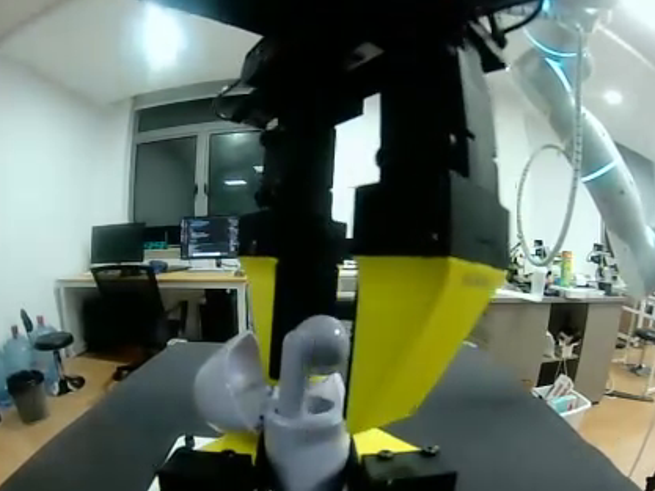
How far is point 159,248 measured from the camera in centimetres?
290.7

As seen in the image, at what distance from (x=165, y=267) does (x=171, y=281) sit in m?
0.43

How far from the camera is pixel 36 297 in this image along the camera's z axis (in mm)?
1793

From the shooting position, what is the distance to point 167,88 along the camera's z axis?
278.1 centimetres

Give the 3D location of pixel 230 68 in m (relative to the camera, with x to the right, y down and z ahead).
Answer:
(-0.833, -1.642, 2.603)

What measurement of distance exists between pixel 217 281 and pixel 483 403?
191.7 centimetres

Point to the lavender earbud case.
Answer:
[299,444]

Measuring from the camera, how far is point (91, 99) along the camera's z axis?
2.41m

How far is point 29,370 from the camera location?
4.201 ft

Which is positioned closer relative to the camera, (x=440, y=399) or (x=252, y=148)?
(x=440, y=399)

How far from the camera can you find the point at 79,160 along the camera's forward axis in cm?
233.2

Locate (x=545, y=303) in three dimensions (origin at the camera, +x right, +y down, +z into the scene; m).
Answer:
(1.105, 0.245, 1.386)

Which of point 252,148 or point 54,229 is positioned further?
point 252,148

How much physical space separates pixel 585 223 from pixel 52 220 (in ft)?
15.75

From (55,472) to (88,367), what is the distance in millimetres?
2546

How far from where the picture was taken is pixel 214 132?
3.01 m

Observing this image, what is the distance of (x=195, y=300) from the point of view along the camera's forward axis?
7.518 ft

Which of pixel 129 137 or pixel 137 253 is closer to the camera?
pixel 137 253
